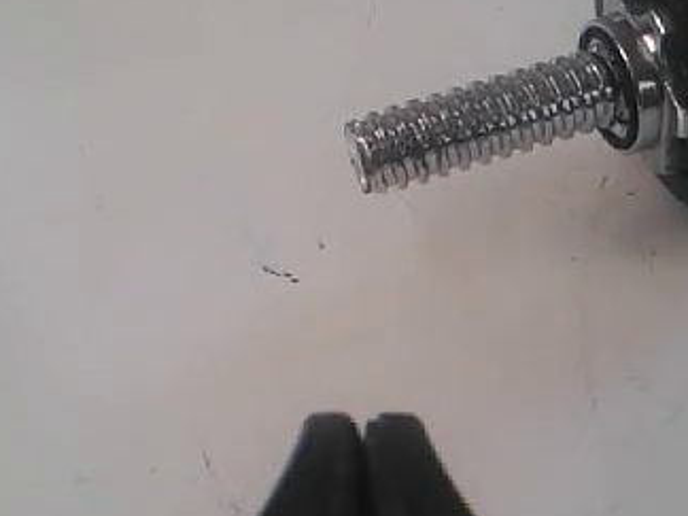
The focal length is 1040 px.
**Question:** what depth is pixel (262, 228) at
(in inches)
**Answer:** 13.0 inches.

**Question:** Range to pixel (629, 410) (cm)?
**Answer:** 26.5 centimeters.

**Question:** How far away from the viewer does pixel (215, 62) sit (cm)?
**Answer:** 40.7 centimeters.

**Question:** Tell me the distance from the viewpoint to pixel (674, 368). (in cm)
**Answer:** 27.3 centimeters.

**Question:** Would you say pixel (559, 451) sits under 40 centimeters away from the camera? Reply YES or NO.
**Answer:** YES.

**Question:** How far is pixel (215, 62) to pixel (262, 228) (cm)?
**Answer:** 10.5 centimeters.

